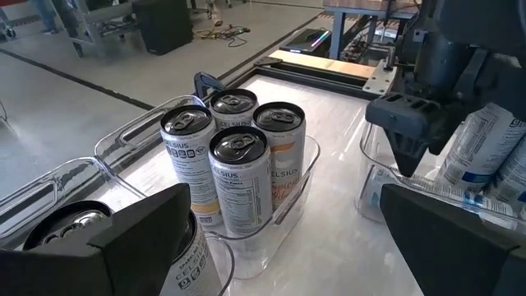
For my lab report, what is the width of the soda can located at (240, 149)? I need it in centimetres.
5.1
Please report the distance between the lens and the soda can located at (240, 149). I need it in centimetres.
24.4
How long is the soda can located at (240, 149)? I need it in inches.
4.2
